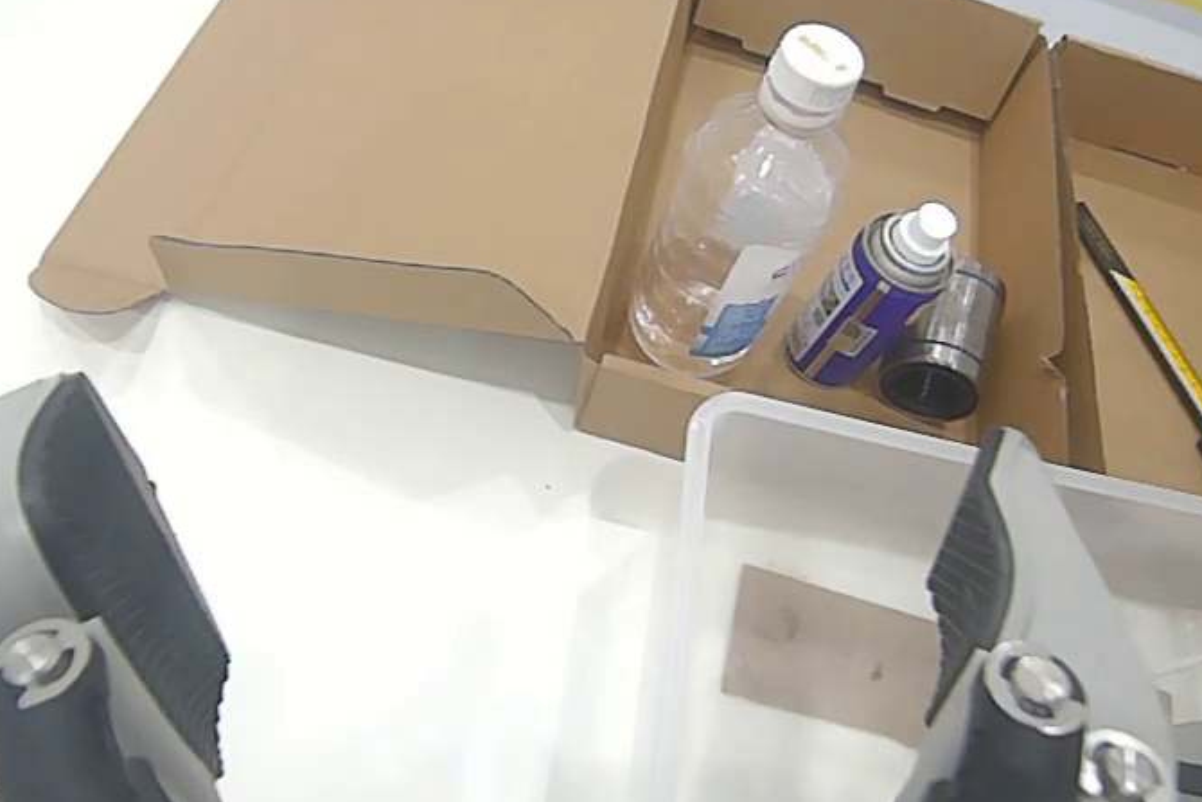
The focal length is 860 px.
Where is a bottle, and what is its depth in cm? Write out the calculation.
Location: (757, 175)
Edges: (678, 172), (825, 225)
Size in the image = √((825 − 678)² + (225 − 172)²) = 156 px
True size ≈ 6.1 cm
Depth = focal length × true size ÷ size in the image = 860 × 6.1 ÷ 156 = 33.6 cm
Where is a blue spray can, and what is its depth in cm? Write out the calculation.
Location: (893, 268)
Edges: (841, 261), (907, 319)
Size in the image = √((907 − 841)² + (319 − 261)²) = 88 px
True size ≈ 3.9 cm
Depth = focal length × true size ÷ size in the image = 860 × 3.9 ÷ 88 = 38.1 cm
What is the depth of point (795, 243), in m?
0.342
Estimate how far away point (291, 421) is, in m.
0.399
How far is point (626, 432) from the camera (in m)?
0.407
